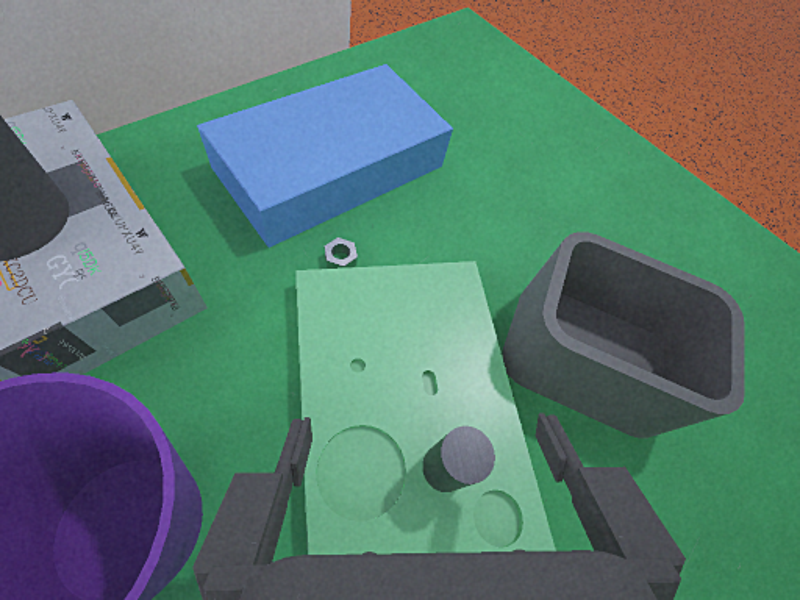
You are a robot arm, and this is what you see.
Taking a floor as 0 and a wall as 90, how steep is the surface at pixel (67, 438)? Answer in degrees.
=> 81 deg
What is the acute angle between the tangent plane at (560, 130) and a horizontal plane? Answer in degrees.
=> 0 deg
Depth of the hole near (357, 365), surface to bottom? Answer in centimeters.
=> 0.4cm
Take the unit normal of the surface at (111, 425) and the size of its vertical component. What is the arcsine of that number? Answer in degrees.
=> 9 deg
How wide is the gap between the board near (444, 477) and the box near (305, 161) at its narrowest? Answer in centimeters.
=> 3.3cm
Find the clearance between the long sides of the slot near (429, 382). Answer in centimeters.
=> 0.8cm
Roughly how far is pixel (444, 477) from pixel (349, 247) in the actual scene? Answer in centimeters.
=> 15.3cm
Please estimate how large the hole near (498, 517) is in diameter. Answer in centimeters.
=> 2.5cm
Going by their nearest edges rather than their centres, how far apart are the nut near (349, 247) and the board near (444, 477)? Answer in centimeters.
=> 0.5cm
